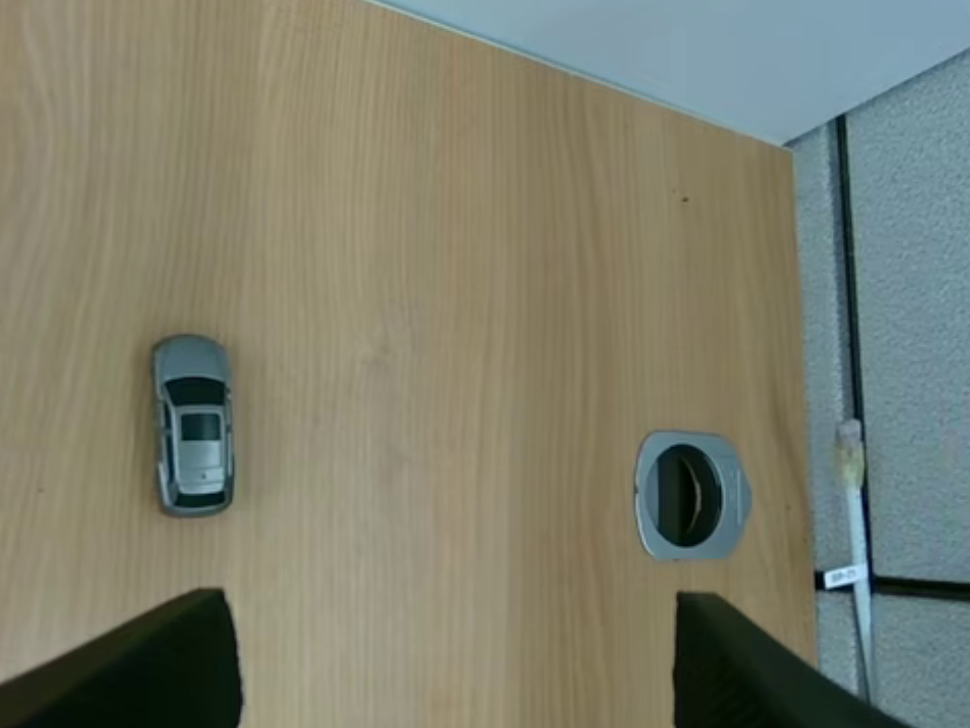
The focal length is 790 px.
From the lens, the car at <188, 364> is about 29.2 cm away.
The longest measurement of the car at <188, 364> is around 6.7 cm.
